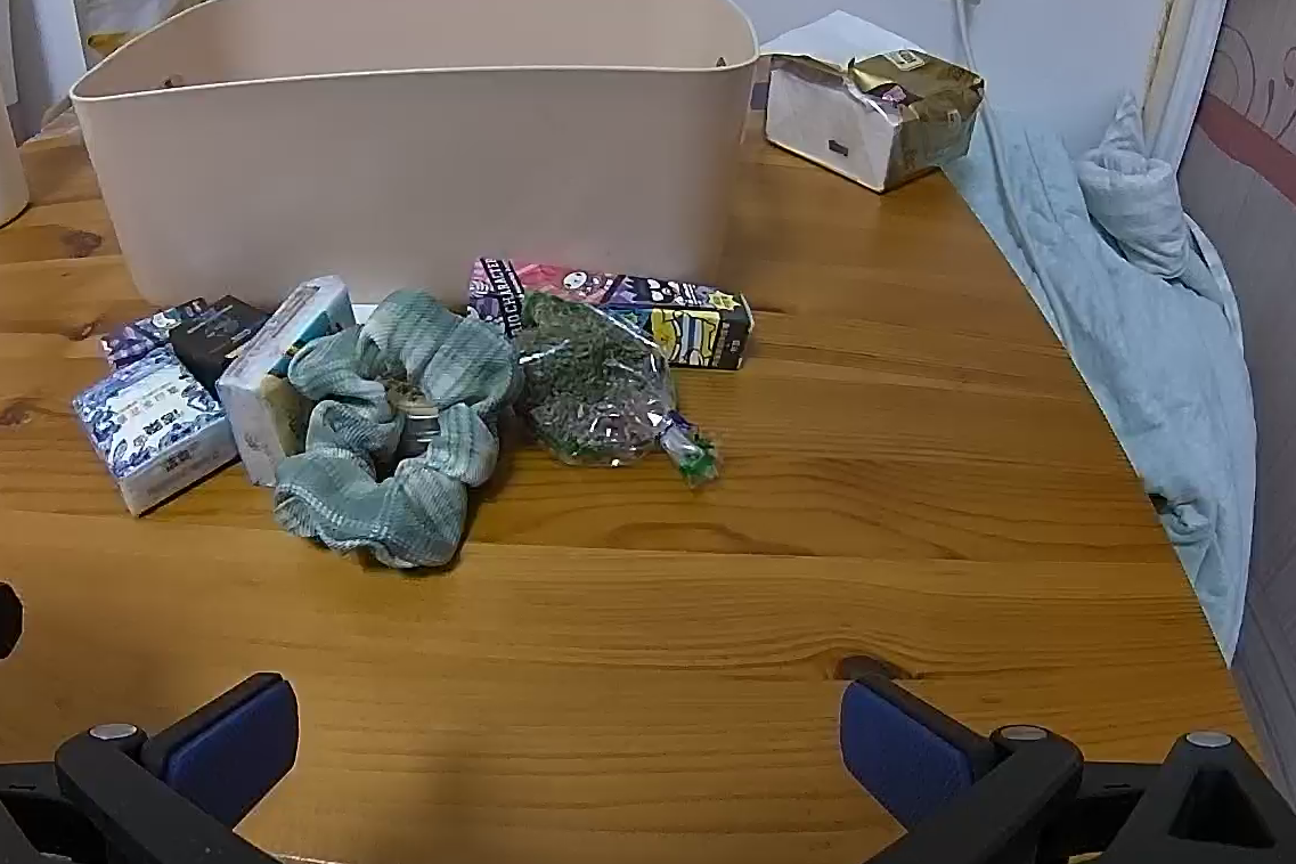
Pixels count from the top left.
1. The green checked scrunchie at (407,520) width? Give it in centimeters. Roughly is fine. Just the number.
7
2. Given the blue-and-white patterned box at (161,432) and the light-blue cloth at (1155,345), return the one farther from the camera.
light-blue cloth
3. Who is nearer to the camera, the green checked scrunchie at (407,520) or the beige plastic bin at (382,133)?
green checked scrunchie
